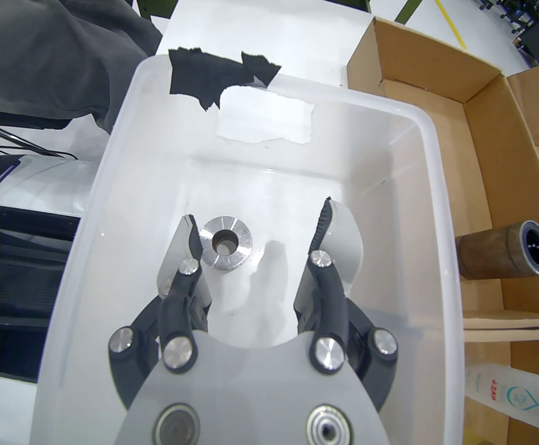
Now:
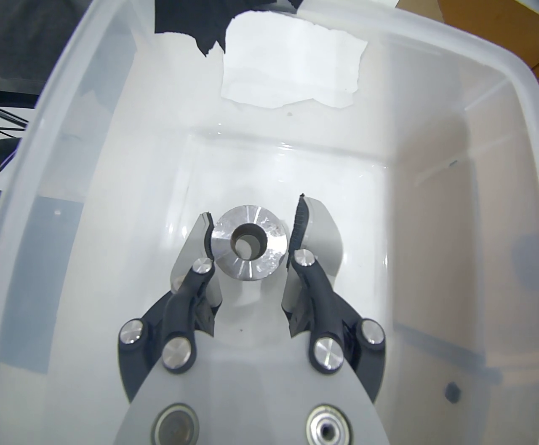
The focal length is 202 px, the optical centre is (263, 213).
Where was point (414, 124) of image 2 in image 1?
[357, 154]
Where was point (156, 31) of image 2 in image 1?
[170, 92]
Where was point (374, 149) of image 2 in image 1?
[332, 171]
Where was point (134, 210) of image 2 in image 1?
[146, 220]
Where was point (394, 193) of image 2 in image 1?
[349, 205]
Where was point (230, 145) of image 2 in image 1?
[220, 168]
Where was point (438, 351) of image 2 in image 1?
[378, 319]
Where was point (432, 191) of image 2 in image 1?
[372, 202]
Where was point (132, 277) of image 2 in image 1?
[143, 274]
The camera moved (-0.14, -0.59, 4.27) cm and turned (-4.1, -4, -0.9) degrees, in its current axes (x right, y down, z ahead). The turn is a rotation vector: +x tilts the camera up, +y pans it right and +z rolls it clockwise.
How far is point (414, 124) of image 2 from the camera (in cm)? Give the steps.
Match in image 1: (357, 154)
Lens distortion: too large to triangulate
Depth by eye ≈ 12.6 cm
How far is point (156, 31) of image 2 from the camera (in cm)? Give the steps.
Match in image 1: (170, 92)
Lens distortion: too large to triangulate
Depth by eye ≈ 9.1 cm
